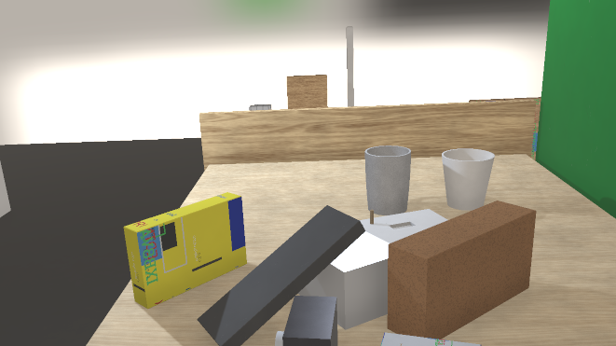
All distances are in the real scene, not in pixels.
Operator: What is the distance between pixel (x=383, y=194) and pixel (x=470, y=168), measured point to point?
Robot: 143 mm
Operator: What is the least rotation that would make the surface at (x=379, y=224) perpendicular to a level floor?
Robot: 90 deg
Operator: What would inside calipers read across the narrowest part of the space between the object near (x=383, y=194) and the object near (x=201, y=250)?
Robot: 260 mm
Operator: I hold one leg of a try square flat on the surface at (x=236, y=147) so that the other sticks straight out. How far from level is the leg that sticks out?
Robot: 0 deg
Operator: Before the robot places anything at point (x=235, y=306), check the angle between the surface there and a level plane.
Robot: 29 deg
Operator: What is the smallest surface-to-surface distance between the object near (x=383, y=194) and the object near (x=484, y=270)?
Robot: 236 mm
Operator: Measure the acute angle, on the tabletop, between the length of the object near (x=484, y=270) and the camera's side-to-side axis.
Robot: 39 deg
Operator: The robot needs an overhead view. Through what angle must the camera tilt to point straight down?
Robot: 74 deg
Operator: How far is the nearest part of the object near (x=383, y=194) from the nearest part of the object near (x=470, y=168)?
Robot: 54 mm
